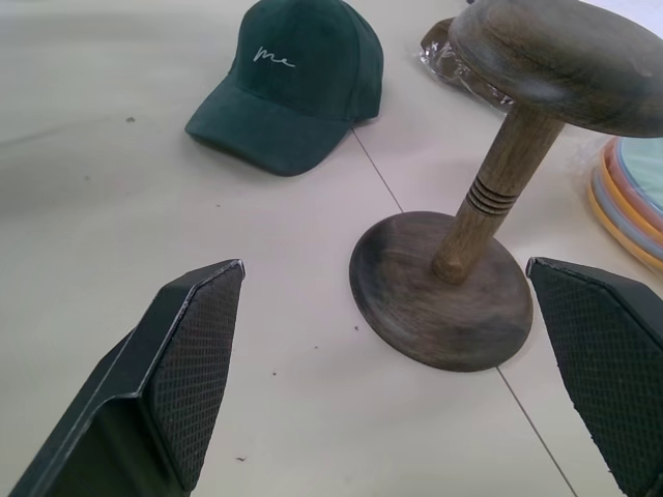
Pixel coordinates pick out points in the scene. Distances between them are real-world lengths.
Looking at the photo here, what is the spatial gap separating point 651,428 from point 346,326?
0.249 m

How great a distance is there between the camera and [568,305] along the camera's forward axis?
0.085 metres

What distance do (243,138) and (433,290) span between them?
22.5 centimetres

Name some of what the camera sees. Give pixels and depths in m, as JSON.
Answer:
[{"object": "hat stand", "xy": [478, 238], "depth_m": 0.291}, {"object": "cap", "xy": [289, 82], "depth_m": 0.419}]

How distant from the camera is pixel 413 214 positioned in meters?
0.386

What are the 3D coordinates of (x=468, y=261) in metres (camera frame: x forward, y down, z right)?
(0.310, 0.010, 0.109)

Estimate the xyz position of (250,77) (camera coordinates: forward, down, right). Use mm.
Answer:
(416, -177, -79)

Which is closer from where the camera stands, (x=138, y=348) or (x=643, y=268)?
(x=138, y=348)

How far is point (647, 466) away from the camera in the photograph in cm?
6.4

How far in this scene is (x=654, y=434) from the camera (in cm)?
6.3

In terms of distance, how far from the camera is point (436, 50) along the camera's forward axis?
54.5cm

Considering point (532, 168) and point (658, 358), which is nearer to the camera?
point (658, 358)

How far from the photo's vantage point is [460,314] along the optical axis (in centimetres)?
31.6

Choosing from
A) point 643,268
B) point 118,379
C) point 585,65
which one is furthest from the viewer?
point 643,268

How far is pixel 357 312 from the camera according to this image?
0.318 m

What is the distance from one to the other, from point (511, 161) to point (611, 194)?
0.826 ft

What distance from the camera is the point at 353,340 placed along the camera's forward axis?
0.988 ft

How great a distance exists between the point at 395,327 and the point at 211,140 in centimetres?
24.4
